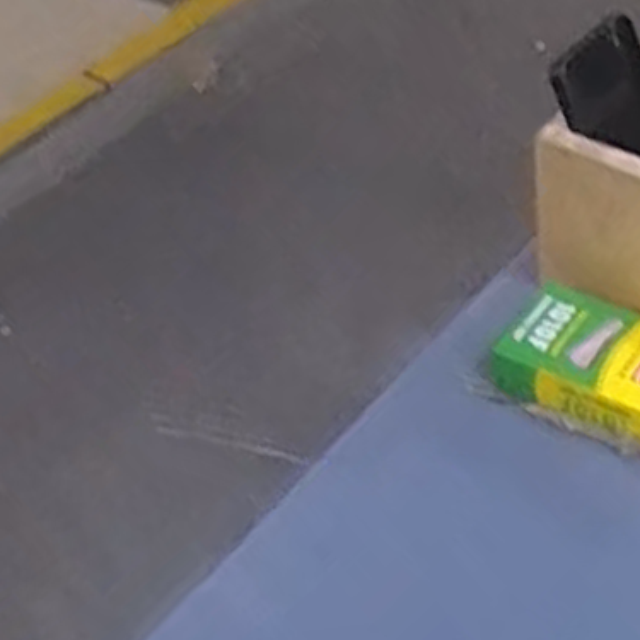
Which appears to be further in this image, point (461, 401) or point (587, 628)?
point (461, 401)

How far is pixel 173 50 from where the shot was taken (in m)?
2.526

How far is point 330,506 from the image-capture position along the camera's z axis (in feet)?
2.290

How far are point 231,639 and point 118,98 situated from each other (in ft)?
6.151

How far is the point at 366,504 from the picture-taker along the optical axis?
0.695 m

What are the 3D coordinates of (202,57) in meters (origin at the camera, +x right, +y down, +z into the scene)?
(-0.250, -0.564, 2.507)

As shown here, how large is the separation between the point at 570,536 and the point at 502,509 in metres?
0.042

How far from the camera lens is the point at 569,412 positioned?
705 millimetres

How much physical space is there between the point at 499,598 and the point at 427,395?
13.2cm

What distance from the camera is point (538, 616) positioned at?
2.115 ft

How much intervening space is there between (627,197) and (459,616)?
0.852 ft

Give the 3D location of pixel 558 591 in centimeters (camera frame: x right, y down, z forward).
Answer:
(13.4, 15.1, 65.0)

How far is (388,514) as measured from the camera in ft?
2.260

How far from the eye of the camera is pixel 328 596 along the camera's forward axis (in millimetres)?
665

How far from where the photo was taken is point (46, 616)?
1852mm

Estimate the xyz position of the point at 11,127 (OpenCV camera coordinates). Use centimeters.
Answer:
(-62.7, -39.5, 242.2)

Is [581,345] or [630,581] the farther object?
[581,345]

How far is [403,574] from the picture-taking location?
2.193 ft

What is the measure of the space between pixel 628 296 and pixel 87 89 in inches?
72.80

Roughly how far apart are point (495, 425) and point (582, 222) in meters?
0.138
